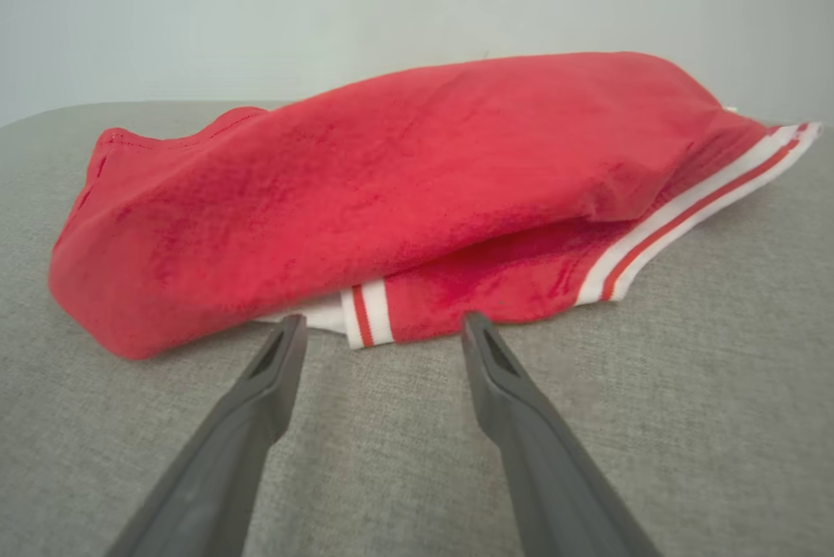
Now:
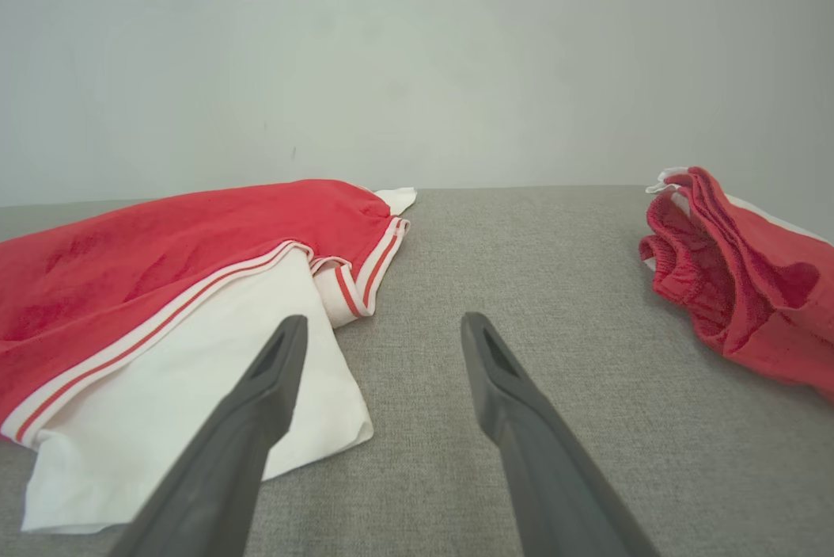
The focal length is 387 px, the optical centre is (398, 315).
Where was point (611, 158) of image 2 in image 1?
out of view
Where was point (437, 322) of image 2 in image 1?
[804, 313]
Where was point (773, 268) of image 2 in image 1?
out of view
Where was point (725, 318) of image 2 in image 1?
out of view
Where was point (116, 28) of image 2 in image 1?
out of view
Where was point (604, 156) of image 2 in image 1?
out of view
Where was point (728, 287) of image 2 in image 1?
out of view
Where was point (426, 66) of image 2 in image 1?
out of view
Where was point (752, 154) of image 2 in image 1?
out of view
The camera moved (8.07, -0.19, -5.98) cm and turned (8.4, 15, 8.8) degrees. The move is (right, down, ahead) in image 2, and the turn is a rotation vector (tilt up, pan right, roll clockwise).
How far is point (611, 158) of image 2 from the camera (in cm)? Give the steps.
In image 1: out of view, so can't triangulate
Depth ~ 53.2 cm
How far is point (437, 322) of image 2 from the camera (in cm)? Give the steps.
In image 1: (804, 313)
Lens distortion: too large to triangulate
Depth ~ 22.1 cm
